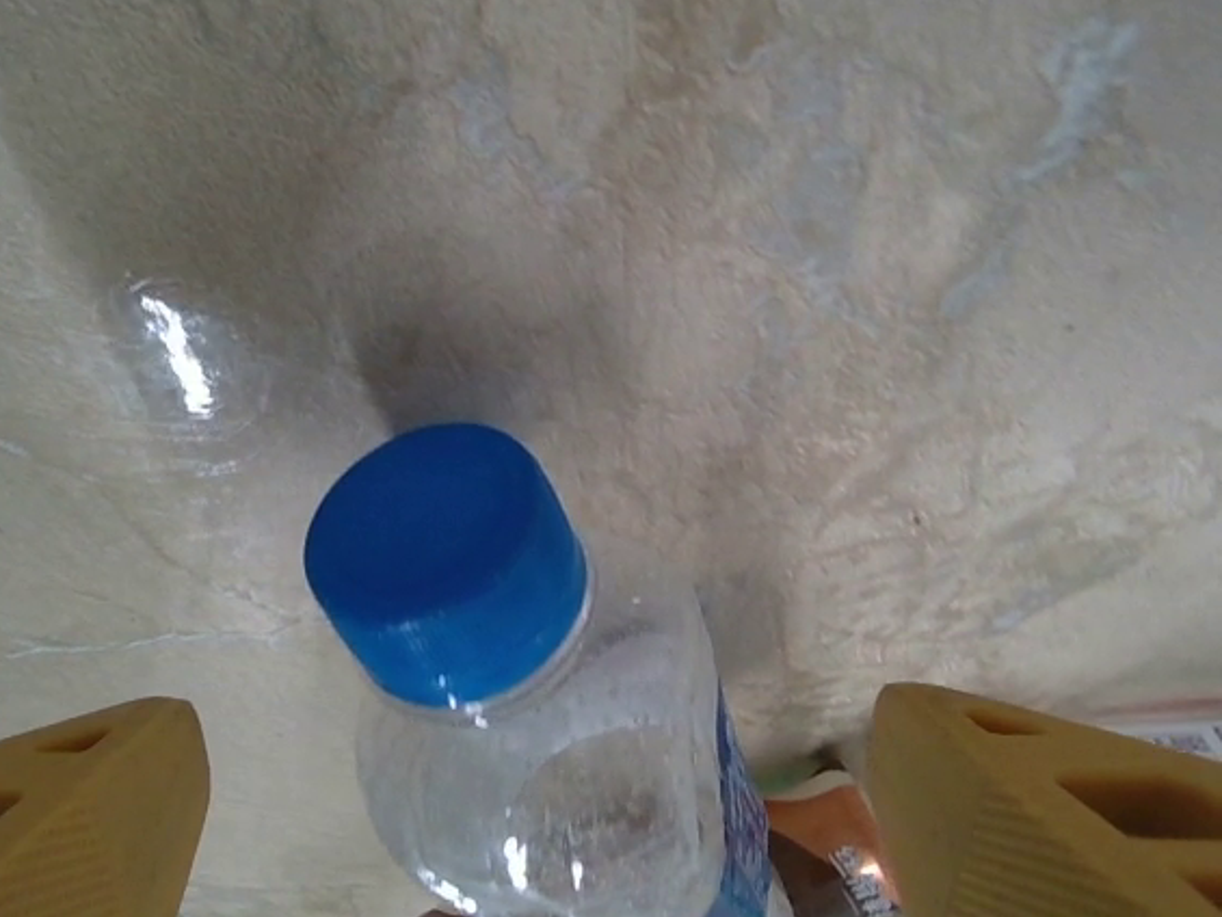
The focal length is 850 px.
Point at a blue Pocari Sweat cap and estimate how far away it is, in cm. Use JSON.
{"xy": [446, 569], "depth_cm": 8.8}
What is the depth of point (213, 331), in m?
0.099
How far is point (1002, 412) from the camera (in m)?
0.129
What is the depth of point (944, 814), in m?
0.078
